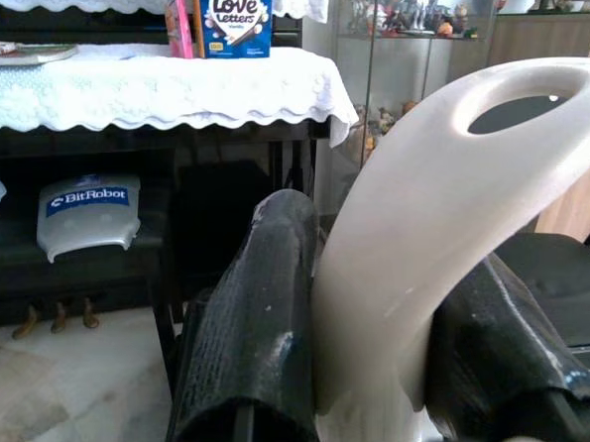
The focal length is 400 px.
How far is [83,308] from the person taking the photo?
1.131 meters

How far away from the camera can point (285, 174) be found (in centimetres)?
107.2

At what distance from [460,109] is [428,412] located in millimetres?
50

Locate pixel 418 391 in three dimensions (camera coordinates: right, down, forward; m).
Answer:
(0.020, 0.028, 0.065)

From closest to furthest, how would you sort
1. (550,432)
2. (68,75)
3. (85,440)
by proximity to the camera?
(550,432), (68,75), (85,440)

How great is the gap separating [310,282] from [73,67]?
0.725 meters

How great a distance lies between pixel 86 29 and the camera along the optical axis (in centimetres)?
84.6

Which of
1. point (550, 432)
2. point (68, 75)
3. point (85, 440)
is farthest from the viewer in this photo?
point (85, 440)

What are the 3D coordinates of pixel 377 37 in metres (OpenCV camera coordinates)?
(0.230, -0.510, 1.086)

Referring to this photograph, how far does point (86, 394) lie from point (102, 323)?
23.0cm

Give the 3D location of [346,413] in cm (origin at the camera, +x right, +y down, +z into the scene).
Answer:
(0.8, 3.1, 6.5)

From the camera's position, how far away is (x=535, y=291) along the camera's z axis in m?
0.730

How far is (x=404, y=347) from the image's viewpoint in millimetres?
60

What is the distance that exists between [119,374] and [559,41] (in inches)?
55.00

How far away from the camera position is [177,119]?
2.282 ft

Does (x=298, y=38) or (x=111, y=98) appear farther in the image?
(x=298, y=38)

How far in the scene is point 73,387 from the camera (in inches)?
37.73

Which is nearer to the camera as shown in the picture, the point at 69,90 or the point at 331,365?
the point at 331,365

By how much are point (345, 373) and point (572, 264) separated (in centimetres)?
93.4

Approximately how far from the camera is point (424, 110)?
6.9 cm

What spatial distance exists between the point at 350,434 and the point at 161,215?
787 millimetres

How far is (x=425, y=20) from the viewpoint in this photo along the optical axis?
1108 millimetres

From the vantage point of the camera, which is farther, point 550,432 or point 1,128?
point 1,128
